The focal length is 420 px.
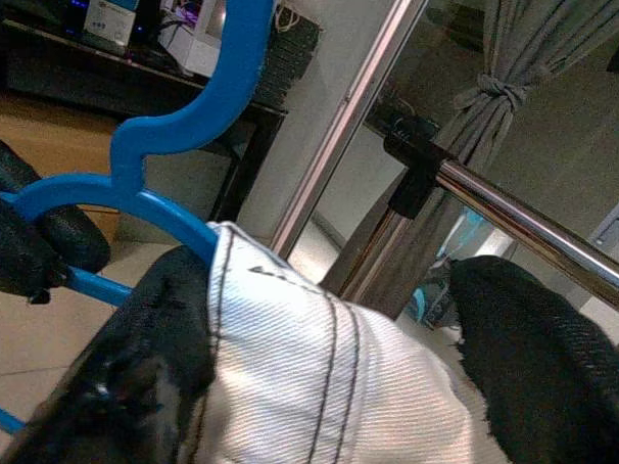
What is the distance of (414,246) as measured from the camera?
3.323ft

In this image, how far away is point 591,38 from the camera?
93.3 centimetres

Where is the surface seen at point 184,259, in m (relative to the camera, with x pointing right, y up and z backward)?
(-0.025, -0.005, -0.083)

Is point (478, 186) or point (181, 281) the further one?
point (478, 186)

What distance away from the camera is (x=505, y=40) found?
0.96 metres

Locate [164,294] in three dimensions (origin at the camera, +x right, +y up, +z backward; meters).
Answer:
(-0.026, -0.011, -0.073)

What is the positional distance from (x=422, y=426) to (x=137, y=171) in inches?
3.18

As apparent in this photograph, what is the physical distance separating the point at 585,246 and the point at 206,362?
24.1 centimetres

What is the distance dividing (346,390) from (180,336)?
1.32 inches

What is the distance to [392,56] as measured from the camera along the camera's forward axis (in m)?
1.38

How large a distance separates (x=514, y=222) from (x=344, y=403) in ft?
0.75

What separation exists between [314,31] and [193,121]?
127.4cm

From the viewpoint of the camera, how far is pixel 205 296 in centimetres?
7.8

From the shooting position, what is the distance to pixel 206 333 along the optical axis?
0.07 meters

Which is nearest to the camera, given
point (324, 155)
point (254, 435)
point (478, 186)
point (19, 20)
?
point (254, 435)

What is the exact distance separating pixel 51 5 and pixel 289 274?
1120 mm

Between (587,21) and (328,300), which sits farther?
(587,21)

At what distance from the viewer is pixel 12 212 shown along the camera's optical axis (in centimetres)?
10.4

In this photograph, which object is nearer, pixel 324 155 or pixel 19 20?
pixel 19 20

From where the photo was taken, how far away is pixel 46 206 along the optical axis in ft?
0.33

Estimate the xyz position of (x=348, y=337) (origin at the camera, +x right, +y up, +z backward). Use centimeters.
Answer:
(0.8, -2.1, -8.3)

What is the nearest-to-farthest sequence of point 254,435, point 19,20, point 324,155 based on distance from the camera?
1. point 254,435
2. point 19,20
3. point 324,155

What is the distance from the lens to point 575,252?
237mm
